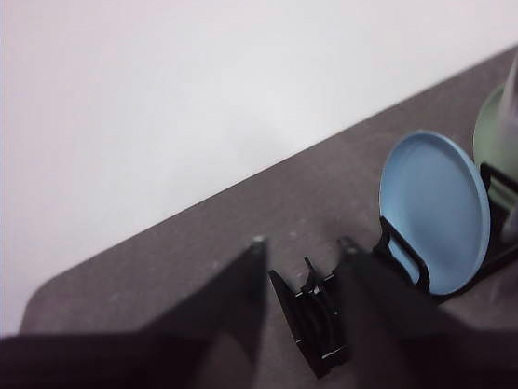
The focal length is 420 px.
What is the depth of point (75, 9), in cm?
64.6
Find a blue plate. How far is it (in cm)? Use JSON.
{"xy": [433, 200], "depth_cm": 54.9}
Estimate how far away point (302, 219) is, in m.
0.746
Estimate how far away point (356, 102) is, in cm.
91.2
